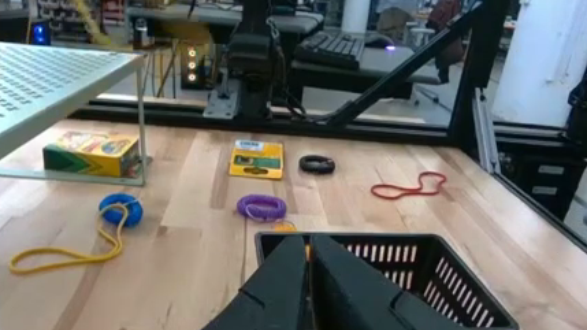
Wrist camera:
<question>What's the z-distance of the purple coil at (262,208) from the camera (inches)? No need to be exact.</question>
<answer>20</answer>
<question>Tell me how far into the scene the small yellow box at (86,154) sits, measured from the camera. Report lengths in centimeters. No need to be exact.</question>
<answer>54</answer>
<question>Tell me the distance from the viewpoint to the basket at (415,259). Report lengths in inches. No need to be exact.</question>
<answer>15</answer>
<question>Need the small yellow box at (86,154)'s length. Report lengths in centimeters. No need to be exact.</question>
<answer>12</answer>
